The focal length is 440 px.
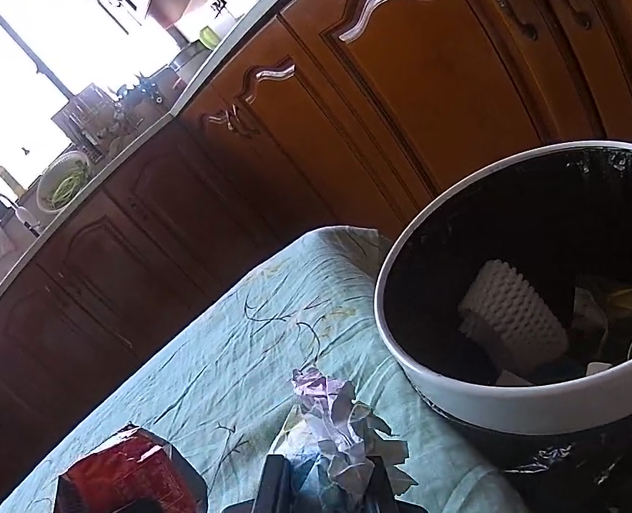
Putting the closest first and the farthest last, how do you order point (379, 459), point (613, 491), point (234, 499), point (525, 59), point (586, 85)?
point (379, 459)
point (613, 491)
point (234, 499)
point (586, 85)
point (525, 59)

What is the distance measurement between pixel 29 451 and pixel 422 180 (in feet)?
5.275

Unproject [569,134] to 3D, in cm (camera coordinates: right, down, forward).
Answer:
(31.9, -17.4, 48.8)

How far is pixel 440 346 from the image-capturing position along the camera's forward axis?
10.57 inches

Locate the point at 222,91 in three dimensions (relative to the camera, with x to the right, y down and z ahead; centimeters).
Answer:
(-24.3, -44.9, 110.6)

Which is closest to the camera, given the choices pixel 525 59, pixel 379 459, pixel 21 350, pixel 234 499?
pixel 379 459

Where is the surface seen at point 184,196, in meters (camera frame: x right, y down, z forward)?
(-0.471, -0.229, 1.542)

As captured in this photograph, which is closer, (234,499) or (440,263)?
(234,499)

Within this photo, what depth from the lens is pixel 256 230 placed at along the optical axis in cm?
167.8

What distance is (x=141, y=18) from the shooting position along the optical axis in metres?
1.646

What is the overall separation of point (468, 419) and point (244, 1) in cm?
187.7

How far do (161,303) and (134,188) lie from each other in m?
0.431

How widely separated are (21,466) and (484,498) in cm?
177.2

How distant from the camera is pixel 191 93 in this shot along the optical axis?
4.018 ft

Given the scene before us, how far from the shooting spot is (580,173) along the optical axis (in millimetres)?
254

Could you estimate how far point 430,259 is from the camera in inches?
11.24

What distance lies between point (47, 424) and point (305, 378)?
5.391 ft

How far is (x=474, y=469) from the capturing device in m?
0.163

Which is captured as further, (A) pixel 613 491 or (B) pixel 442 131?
(B) pixel 442 131

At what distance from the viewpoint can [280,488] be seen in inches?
3.71

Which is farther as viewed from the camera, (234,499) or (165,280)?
(165,280)

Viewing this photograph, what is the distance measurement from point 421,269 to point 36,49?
7.937 feet

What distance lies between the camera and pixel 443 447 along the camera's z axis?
0.177 metres
